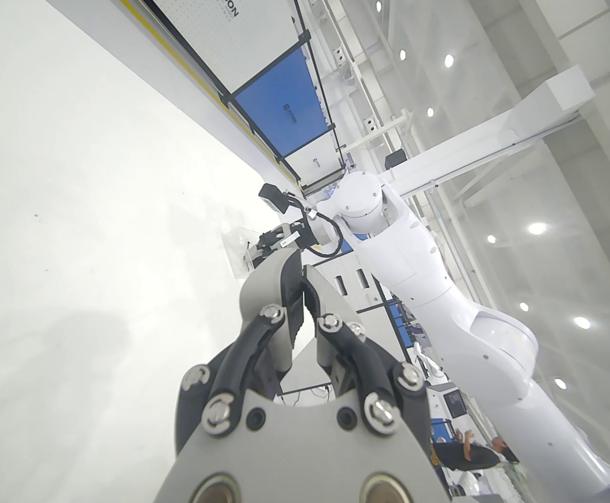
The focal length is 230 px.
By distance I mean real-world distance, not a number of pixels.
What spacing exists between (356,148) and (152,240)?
507.9cm

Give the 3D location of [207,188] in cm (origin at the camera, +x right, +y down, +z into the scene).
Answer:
(-19.7, -12.6, 44.4)

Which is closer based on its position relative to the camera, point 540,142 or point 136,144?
point 136,144

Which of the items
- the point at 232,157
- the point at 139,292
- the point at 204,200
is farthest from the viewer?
the point at 232,157

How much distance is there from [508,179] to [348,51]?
3.909 meters

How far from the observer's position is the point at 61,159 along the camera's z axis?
0.712 feet

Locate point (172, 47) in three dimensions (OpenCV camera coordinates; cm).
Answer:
(-91.1, -140.5, 152.6)

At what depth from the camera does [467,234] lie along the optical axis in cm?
436.8

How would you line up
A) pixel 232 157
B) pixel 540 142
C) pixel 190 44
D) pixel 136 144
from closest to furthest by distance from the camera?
pixel 136 144, pixel 232 157, pixel 190 44, pixel 540 142

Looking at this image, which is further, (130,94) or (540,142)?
(540,142)

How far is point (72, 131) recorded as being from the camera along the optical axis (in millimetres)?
238

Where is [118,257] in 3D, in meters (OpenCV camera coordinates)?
(-0.206, 0.007, 0.234)

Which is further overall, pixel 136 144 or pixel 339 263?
pixel 339 263

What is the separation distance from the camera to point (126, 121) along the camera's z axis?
31.4cm

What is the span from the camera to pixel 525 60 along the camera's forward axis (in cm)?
242.2

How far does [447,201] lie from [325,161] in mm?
2742

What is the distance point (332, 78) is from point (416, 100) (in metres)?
1.779

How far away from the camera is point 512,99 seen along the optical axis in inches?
106.48

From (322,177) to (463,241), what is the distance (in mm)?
3117

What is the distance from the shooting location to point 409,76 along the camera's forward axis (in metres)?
4.184

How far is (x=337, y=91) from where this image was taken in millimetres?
4770

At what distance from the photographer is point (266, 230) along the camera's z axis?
25.71 inches

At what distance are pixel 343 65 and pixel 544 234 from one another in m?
4.606
